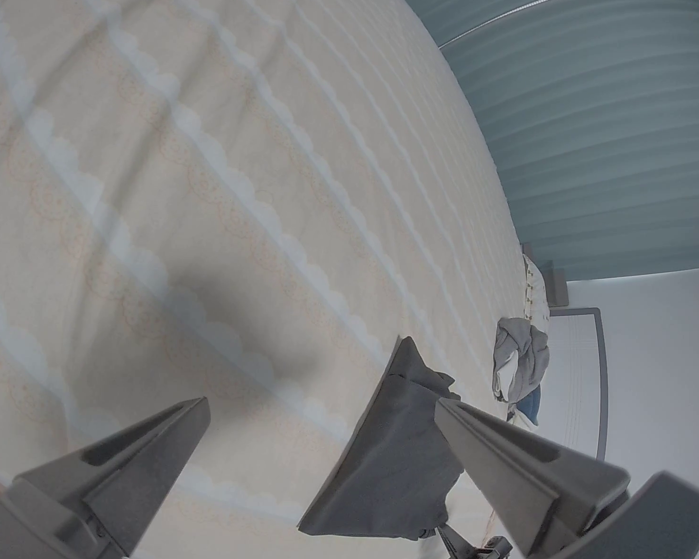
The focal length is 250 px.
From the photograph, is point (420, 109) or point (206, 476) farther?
point (420, 109)

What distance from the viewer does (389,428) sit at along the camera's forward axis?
191mm

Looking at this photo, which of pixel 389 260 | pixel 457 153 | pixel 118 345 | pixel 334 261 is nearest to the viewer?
pixel 118 345

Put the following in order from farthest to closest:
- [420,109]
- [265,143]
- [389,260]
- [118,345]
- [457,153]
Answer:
[457,153], [420,109], [389,260], [265,143], [118,345]

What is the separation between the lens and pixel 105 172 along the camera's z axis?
0.08 meters

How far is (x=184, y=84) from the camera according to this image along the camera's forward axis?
113 millimetres

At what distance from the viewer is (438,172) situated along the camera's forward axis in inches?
15.57

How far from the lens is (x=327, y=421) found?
17.3 cm

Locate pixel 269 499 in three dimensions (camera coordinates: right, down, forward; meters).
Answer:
(-0.051, 0.152, 0.127)

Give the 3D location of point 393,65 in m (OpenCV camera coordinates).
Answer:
(0.086, -0.373, 0.350)

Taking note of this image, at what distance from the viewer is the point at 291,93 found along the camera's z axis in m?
0.18

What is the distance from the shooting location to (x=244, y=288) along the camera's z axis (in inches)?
5.49

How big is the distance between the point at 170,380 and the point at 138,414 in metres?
0.02

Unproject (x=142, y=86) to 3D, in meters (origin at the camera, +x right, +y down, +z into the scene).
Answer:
(-0.120, -0.120, 0.093)

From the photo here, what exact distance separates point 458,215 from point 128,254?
476 mm

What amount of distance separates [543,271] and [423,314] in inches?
73.51

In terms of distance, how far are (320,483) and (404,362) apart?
0.13 metres

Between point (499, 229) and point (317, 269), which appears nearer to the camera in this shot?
point (317, 269)

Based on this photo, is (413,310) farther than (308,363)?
Yes

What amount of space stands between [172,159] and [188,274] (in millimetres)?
68

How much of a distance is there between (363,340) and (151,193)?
189mm

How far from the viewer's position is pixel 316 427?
6.48 inches

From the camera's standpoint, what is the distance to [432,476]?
0.853 feet
